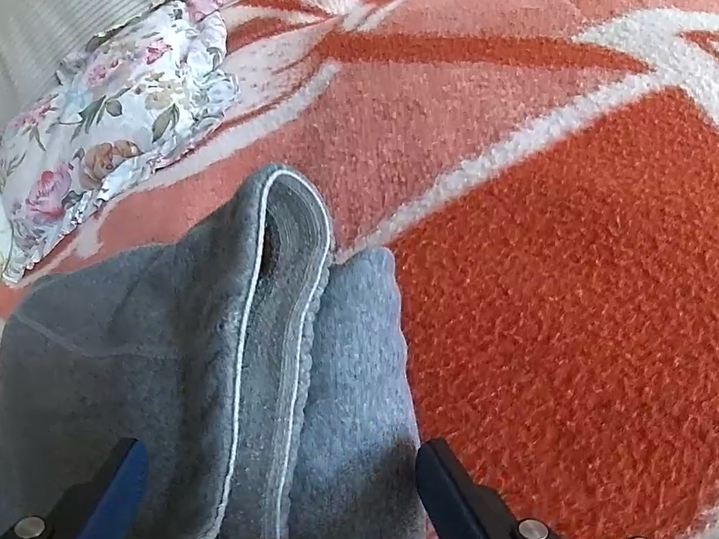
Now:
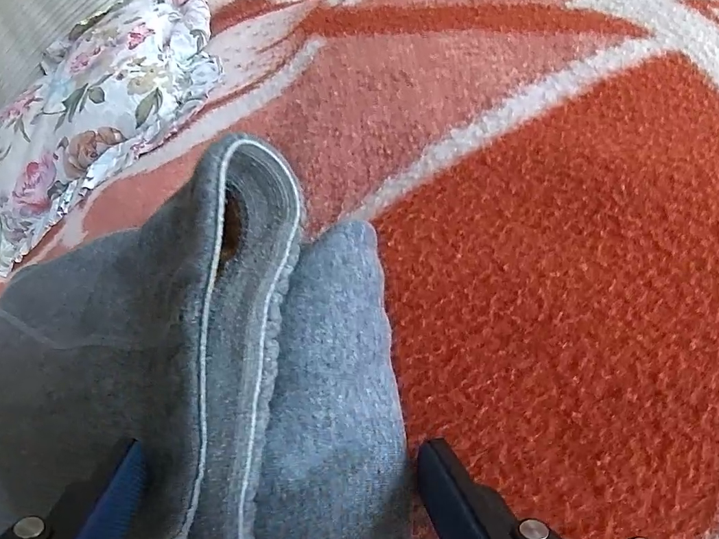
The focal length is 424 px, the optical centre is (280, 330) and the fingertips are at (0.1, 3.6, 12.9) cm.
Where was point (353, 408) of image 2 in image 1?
[376, 415]
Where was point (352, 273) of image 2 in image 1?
[375, 296]
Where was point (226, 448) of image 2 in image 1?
[265, 449]
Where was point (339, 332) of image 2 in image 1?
[364, 348]
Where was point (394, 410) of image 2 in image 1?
[409, 418]
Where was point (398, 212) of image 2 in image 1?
[411, 238]
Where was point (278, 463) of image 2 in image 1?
[310, 463]
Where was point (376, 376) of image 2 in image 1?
[394, 388]
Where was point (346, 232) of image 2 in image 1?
[370, 259]
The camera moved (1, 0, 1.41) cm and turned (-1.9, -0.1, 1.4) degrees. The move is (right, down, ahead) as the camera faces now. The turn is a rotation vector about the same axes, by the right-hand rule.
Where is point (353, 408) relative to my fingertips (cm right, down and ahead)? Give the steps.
Match in image 1: (376, 415)
Lens distortion: too large to triangulate
Estimated depth ≈ 11.5 cm
Right of the camera = (x - centre x) · depth / focal length = (353 - 280) · 11.5 / 424 = 2.0 cm
Down from the camera = (y - centre y) · depth / focal length = (408 - 330) · 11.5 / 424 = 2.1 cm
From the fingertips = (right, down, depth) - fingertips = (2.0, 2.1, 11.5) - (0.1, 3.6, 12.9) = (1.9, -1.5, -1.4) cm
Would closing now pinch that exact spot? maybe
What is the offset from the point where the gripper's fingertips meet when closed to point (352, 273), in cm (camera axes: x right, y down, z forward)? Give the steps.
Match in image 1: (375, 296)
Lens distortion: small
With the camera's turn undone = (375, 296) rotated by (1.9, 0.1, -1.4) degrees = (375, 279)
Disparity in x = 375 - 352 = 23 px
Pixels from centre = 375 - 280 = 95 px
Depth = (focal length · move right - pixels from centre · move ahead) / disparity = (424 · 1 - 95 · 1.41) / 23 = (424 - 133.95) / 23 = 290.05 / 23 = 12.6 cm
Right of the camera = (x - centre x) · depth / focal length = (352 - 280) · 12.6 / 424 = 2.1 cm
Down from the camera = (y - centre y) · depth / focal length = (273 - 330) · 12.6 / 424 = -1.7 cm
From the fingertips = (right, down, depth) - fingertips = (2.1, -1.7, 12.6) - (0.1, 3.6, 12.9) = (2.0, -5.3, -0.3) cm
Would closing now pinch that exact spot? no
